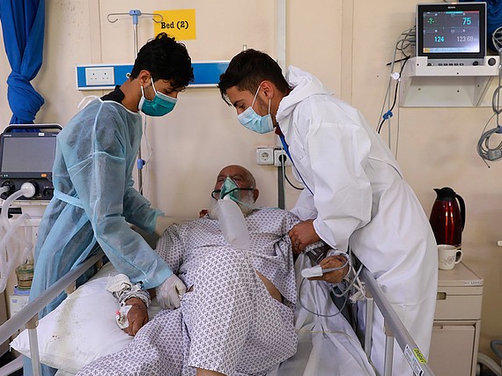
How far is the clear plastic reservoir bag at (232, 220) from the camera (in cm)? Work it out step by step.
Edges: (225, 197), (242, 250)
Physical size ≈ 23.6 cm
Size in pixels = sqrt((242 - 225)^2 + (250 - 197)^2) = 56 px
Focal length ≈ 440 px
Distance from the camera = focal length * physical size / size in pixels = 440 * 23.6 / 56 = 185.4 cm
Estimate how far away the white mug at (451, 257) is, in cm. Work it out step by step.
Edges: (448, 244), (448, 270)
Physical size ≈ 11.5 cm
Size in pixels = 270 - 244 = 26 px
Distance from the camera = focal length * physical size / size in pixels = 440 * 11.5 / 26 = 194.6 cm
